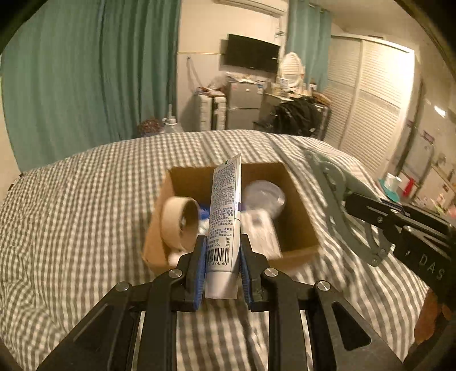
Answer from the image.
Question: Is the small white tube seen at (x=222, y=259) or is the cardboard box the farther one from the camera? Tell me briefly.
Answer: I'd go with the cardboard box.

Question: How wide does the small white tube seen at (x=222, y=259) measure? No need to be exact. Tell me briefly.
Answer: Just about 2 centimeters.

